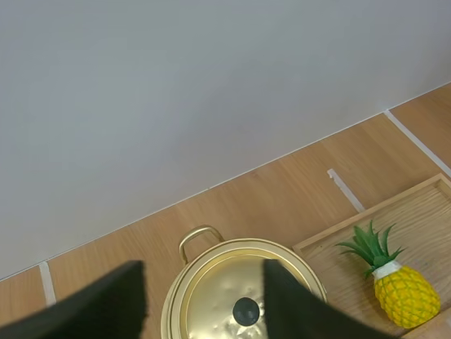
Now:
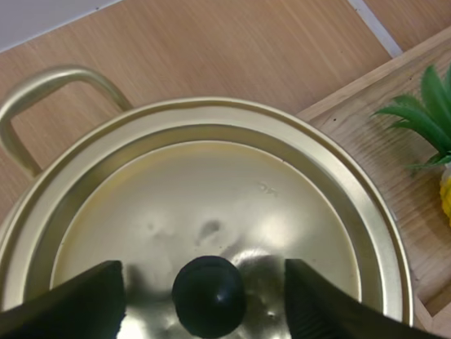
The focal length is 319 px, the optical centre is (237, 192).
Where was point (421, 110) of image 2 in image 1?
[358, 245]
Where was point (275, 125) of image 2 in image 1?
[277, 250]
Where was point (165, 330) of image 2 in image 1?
[228, 324]
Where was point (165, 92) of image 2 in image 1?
[236, 229]
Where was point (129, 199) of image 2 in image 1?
[218, 275]
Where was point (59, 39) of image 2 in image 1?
[190, 202]
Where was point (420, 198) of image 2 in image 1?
[369, 292]
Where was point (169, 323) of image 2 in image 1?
[230, 322]
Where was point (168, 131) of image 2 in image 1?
[235, 250]
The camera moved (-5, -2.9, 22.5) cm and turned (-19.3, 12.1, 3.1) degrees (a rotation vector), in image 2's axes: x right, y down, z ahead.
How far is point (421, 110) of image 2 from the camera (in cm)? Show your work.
Match in image 1: (358, 245)
Lens distortion: small
With the camera's turn undone = (358, 245) rotated by (19.3, -12.1, -3.1) degrees = (285, 132)
Parallax in x = 285 - 421 = -136 px
Pixels from centre = 285 - 237 = 48 px
Depth = (focal length · move right - pixels from centre · move ahead) / parallax = (319 · (-5) - 48 · 22.5) / (-136) = (-1595 - 1080) / (-136) = -2675 / (-136) = 19.7 cm
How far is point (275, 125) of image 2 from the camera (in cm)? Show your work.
Match in image 1: (277, 250)
Lens distortion: small
With the camera's turn undone = (277, 250) rotated by (19.3, -12.1, -3.1) degrees = (209, 141)
Parallax in x = 209 - 275 = -66 px
Pixels from centre = 209 - 237 = -28 px
Depth = (focal length · move right - pixels from centre · move ahead) / parallax = (319 · (-5) - (-28) · 22.5) / (-66) = (-1595 - (-630)) / (-66) = -965 / (-66) = 14.6 cm
